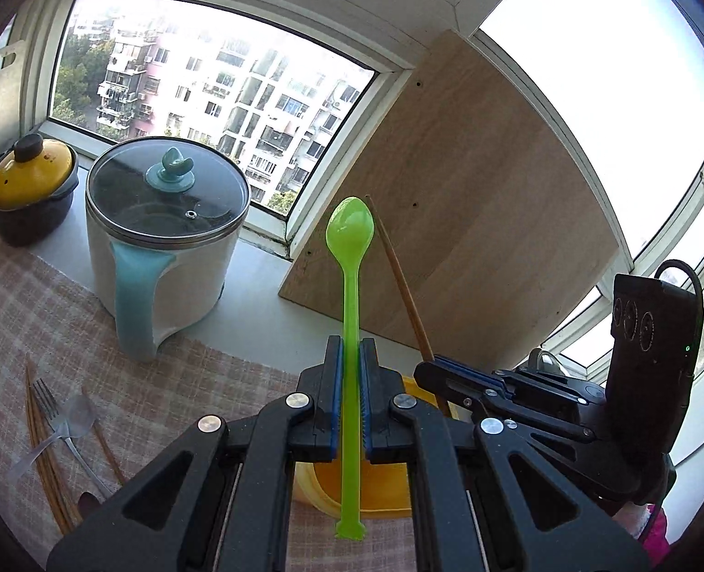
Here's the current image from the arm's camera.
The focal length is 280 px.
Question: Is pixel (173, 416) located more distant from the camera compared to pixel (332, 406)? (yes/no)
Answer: yes

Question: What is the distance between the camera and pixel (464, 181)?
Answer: 31.0cm

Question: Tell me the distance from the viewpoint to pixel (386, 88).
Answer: 28.7cm

